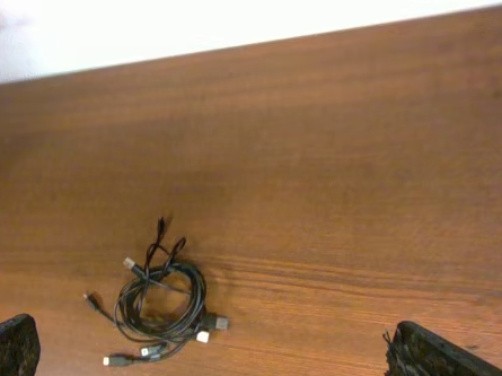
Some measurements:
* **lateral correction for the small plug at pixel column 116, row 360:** Left
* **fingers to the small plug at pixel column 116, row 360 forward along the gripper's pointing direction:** 25.0cm
